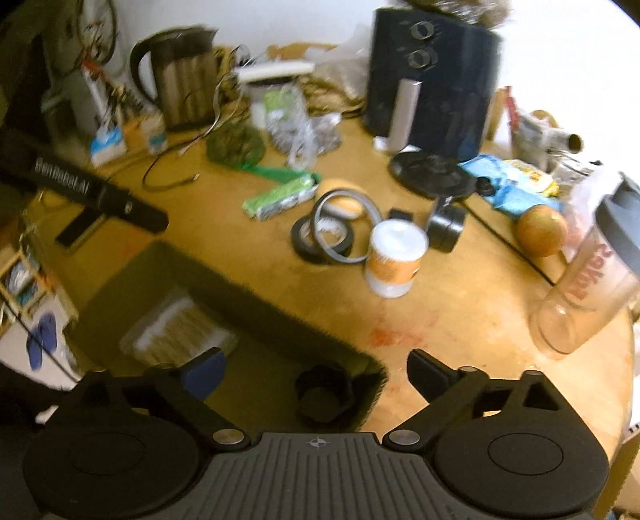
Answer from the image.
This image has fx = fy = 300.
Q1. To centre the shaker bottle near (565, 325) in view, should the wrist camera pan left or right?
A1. right

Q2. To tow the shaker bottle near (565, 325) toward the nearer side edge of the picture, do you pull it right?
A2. yes

